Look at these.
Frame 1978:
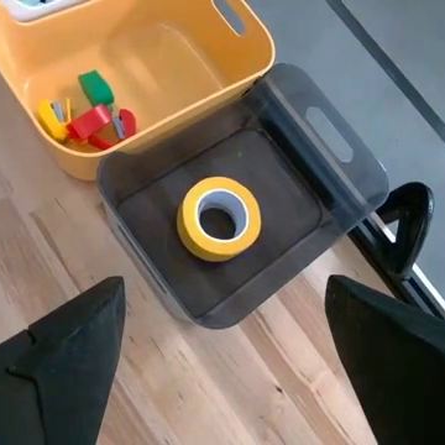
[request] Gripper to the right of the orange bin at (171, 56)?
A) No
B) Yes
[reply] B)
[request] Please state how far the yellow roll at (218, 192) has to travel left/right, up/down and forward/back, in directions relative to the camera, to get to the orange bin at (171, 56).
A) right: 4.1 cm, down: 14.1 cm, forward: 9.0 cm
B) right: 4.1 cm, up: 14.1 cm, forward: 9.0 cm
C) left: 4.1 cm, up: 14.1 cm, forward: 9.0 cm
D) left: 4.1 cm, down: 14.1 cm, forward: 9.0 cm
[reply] C)
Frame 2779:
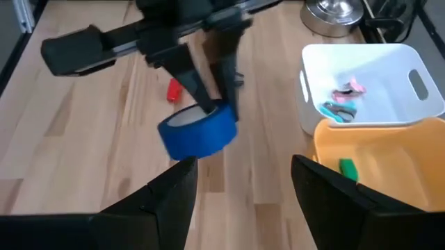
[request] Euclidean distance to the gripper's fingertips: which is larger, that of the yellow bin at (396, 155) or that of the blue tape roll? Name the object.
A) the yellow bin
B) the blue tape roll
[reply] A)
